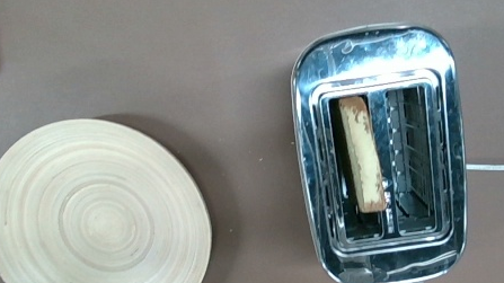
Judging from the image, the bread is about 103 millimetres long.
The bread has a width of 25 millimetres.
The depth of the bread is 366 millimetres.
